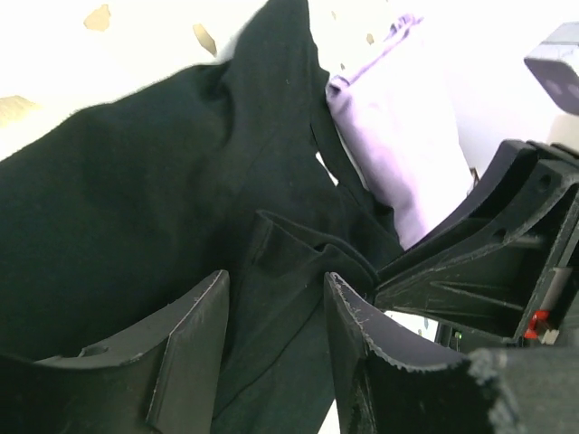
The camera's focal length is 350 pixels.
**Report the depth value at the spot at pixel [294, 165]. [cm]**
24.2 centimetres

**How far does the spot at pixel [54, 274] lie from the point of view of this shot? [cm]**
13.5 centimetres

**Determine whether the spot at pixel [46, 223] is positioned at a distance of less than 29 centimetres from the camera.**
yes

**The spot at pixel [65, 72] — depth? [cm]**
15.1 centimetres

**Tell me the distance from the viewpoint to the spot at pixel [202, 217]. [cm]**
17.7 centimetres

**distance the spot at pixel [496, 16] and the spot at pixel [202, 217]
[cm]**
44.7 centimetres

